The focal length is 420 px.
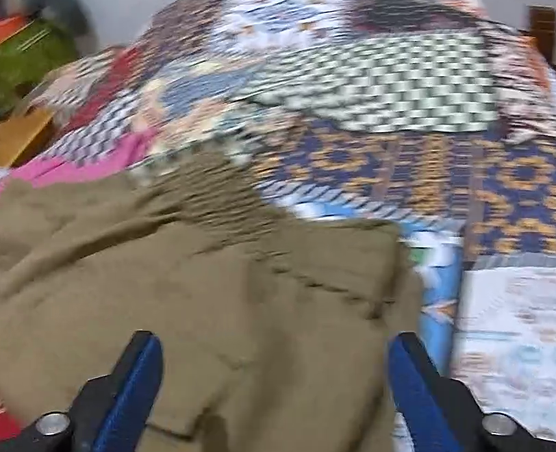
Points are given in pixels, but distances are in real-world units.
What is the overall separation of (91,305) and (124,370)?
14.1 cm

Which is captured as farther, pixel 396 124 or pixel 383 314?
pixel 396 124

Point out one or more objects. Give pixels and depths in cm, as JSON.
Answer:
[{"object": "patchwork quilt", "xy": [394, 91], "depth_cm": 43.1}, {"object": "patchwork bed", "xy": [524, 221], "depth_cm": 25.2}]

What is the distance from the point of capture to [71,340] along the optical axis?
19.9 cm

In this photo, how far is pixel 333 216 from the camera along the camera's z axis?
290mm

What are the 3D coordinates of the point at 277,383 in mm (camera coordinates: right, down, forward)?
(0, 68, 174)

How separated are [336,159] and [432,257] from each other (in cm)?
11.7

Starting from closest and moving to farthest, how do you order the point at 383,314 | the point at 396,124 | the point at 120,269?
the point at 383,314
the point at 120,269
the point at 396,124

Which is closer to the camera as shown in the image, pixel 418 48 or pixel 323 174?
pixel 323 174

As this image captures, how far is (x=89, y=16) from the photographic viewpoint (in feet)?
5.00

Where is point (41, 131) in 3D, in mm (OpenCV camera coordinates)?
(-489, -198, 765)

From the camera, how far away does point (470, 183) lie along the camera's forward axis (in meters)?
0.30

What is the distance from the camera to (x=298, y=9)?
61.4 cm

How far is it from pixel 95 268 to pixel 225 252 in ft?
0.27

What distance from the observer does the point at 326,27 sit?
56.3cm

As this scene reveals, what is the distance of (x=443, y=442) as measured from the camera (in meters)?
0.07

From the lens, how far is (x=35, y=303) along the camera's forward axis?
0.727 feet

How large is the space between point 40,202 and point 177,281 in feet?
0.59
